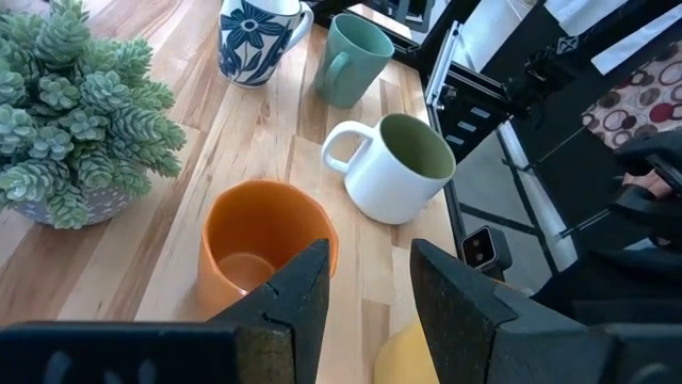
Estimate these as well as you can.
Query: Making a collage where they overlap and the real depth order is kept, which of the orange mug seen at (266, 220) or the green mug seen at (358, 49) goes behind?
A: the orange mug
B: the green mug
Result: B
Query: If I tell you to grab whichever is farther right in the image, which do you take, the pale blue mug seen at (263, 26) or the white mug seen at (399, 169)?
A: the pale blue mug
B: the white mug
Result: B
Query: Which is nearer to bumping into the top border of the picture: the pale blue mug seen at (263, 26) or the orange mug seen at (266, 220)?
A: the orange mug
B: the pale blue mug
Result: B
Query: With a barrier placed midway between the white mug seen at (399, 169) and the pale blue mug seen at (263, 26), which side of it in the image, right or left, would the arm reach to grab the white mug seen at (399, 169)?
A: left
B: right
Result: B
